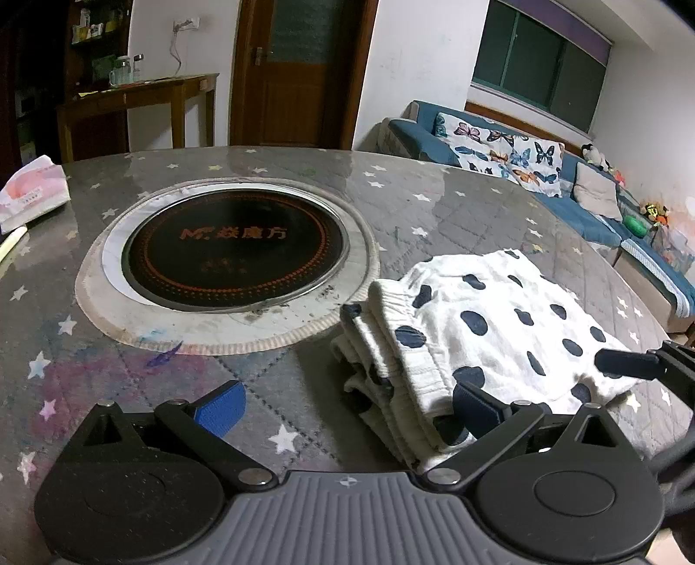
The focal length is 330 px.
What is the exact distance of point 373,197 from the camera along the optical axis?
41.9 centimetres

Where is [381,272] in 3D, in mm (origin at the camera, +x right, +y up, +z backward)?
(28, 30, -293)

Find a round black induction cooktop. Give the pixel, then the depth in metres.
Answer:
[235, 248], 0.293 metres

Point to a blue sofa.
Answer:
(570, 213)

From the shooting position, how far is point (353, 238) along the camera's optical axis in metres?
0.336

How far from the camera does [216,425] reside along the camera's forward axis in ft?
0.357

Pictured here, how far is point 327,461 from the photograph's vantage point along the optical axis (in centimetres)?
15.7

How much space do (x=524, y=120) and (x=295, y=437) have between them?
3.217 metres

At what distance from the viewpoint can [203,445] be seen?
71 millimetres

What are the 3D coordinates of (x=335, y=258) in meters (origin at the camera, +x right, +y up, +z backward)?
(-0.014, 0.045, -0.302)

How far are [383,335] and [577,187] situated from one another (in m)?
2.939

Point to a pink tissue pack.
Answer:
(35, 191)

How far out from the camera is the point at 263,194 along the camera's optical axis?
38.9 centimetres

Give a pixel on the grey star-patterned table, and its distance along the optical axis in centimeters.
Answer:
[426, 217], 39.9 centimeters

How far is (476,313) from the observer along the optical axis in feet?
0.686

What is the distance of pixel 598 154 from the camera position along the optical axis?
2102 millimetres

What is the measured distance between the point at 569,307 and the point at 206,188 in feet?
1.489

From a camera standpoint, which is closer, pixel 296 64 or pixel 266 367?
pixel 266 367

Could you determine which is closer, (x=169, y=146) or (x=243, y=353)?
(x=243, y=353)

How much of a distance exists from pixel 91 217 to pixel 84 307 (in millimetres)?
186

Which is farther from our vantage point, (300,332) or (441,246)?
(441,246)
